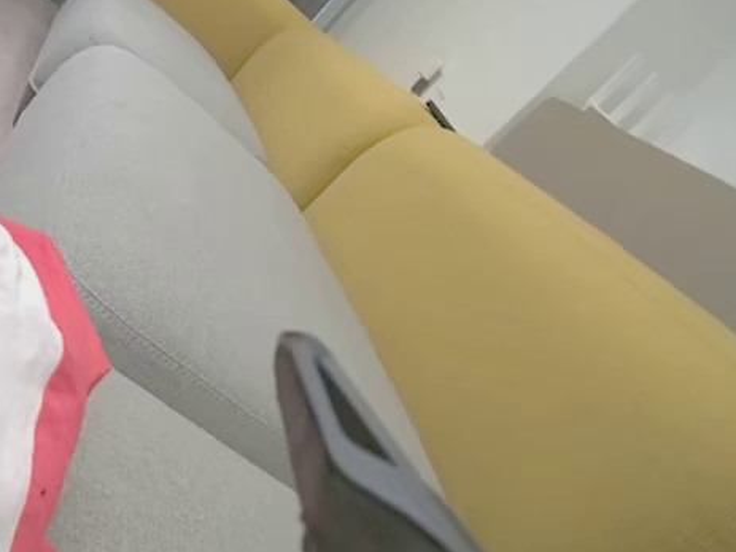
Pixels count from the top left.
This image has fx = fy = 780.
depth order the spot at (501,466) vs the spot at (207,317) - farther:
spot at (501,466)
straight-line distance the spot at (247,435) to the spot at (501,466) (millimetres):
407
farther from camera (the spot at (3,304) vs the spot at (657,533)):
spot at (657,533)
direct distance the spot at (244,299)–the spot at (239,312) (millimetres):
32
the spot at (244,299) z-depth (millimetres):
758
